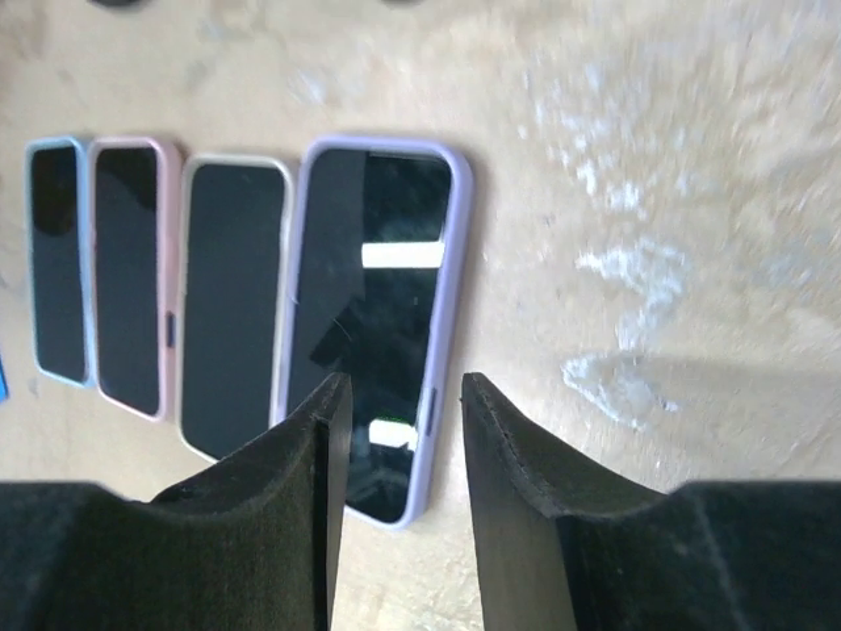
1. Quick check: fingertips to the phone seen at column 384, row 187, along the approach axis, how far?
9.3 cm
